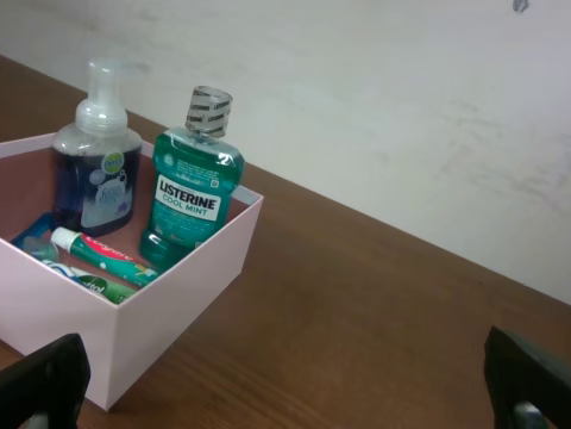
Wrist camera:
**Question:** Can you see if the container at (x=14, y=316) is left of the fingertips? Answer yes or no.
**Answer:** Yes

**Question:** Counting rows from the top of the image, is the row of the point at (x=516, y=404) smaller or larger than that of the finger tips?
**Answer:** Larger

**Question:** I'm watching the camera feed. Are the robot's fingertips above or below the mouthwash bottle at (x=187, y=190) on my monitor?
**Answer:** Below

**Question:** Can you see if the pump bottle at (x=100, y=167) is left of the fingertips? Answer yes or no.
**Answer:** Yes

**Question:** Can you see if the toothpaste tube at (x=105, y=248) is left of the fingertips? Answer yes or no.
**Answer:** Yes

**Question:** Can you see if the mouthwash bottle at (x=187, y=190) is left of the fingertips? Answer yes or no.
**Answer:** Yes

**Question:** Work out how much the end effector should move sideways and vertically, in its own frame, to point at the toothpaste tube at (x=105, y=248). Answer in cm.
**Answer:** left by 15.3 / down by 10.2

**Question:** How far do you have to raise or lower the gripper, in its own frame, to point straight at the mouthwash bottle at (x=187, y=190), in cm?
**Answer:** down by 4.5

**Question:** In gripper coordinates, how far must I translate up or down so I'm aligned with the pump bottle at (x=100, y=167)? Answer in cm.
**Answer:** down by 3.4

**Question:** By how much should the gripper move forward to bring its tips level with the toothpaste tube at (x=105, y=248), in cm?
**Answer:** 23.0

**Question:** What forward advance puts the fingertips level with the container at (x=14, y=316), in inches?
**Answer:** 4.7

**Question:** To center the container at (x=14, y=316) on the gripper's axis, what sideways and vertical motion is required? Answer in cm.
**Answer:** left by 16.4 / down by 8.9

